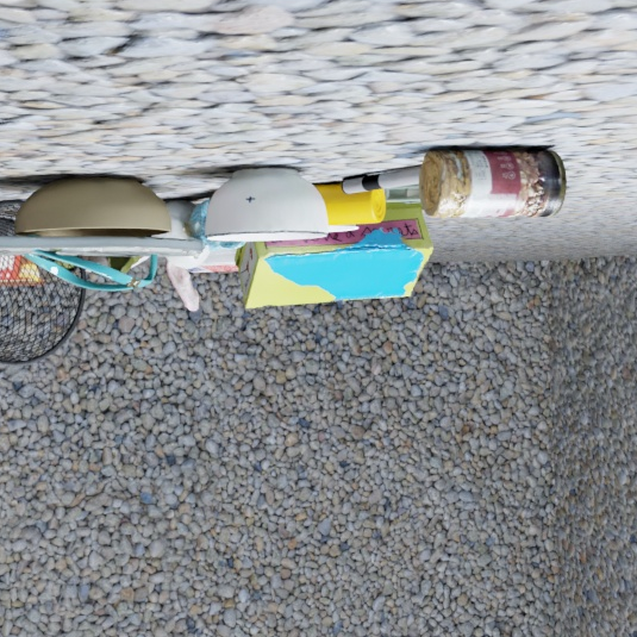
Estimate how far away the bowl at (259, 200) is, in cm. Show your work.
Edges: (203, 225), (328, 219)
Physical span ≈ 11.5 cm
Span in pixels = √((328 - 203)² + (225 - 219)²) = 125 px
Focal length ≈ 1090 px
Depth = focal length × physical span / span in pixels = 1090 × 11.5 / 125 = 100.3 cm
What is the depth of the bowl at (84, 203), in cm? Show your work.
Edges: (16, 214), (170, 215)
Physical span ≈ 14.8 cm
Span in pixels = √((170 - 16)² + (215 - 214)²) = 154 px
Depth = focal length × physical span / span in pixels = 1090 × 14.8 / 154 = 104.8 cm
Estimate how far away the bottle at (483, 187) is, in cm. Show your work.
Edges: (418, 184), (566, 181)
Physical span ≈ 12.1 cm
Span in pixels = √((566 - 418)² + (184 - 181)²) = 148 px
Depth = focal length × physical span / span in pixels = 1090 × 12.1 / 148 = 89.1 cm
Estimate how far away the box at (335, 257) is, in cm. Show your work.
Edges: (240, 262), (433, 247)
Physical span ≈ 23.6 cm
Span in pixels = √((433 - 240)² + (262 - 247)²) = 194 px
Depth = focal length × physical span / span in pixels = 1090 × 23.6 / 194 = 132.6 cm
